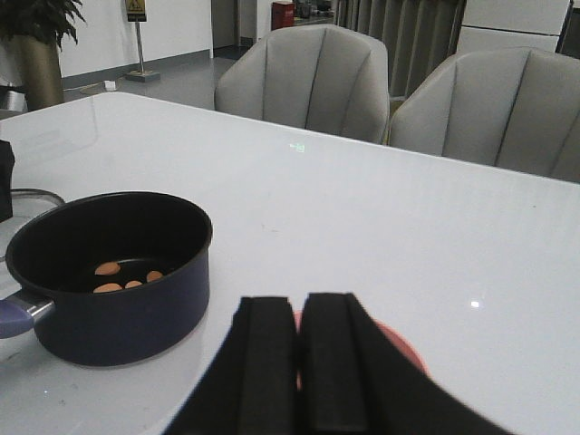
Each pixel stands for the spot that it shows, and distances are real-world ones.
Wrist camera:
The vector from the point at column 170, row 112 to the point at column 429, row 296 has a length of 73.9 cm.
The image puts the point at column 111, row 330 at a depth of 35.6 cm.
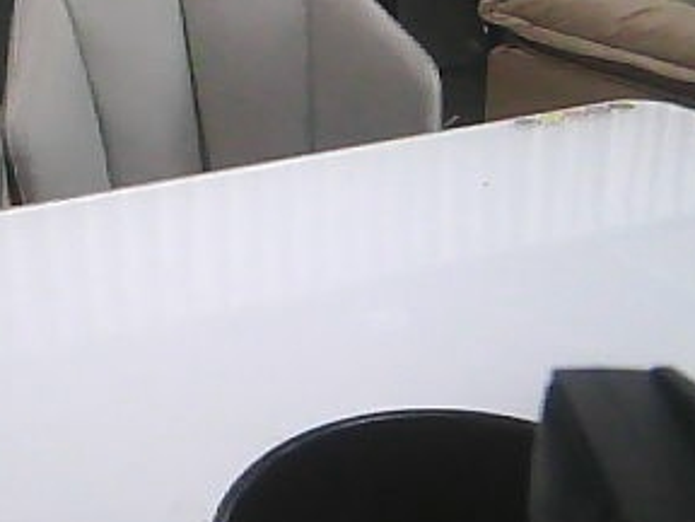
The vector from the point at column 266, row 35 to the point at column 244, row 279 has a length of 55.1 cm.
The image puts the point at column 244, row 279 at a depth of 79.6 cm.
